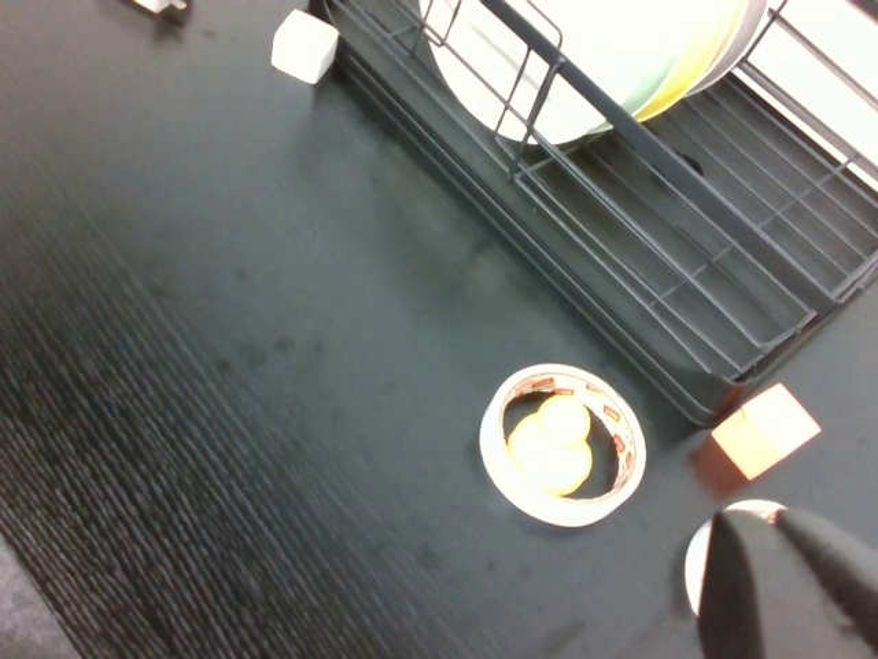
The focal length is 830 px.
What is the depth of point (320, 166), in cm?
55.5
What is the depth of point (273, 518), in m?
0.421
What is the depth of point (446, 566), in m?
0.429
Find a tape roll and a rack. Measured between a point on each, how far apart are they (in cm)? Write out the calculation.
Tape roll: pixel (543, 378), depth: about 48.5 cm
Rack: pixel (703, 232), depth: about 60.3 cm
Difference across the image: about 16.4 cm
Depth difference = 60.3 - 48.5 = 11.8 cm
Total distance = sqrt(difference across the image^2 + depth difference^2) = sqrt(16.4^2 + 11.8^2) = 20.2 cm
